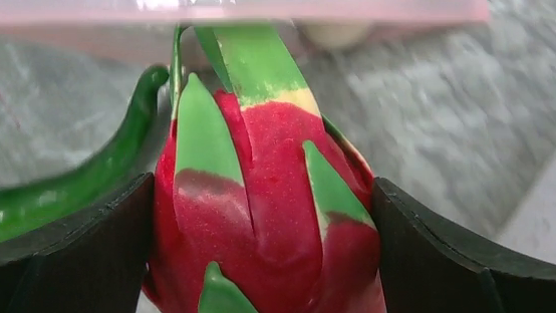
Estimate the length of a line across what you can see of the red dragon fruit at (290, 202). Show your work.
Actual size ≈ 6.8 cm
Opposite edges: (155, 202), (369, 202)
Size in the image = 369 − 155 = 214 px
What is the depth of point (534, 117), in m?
0.199
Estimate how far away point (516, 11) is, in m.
0.193
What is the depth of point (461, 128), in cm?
20.2
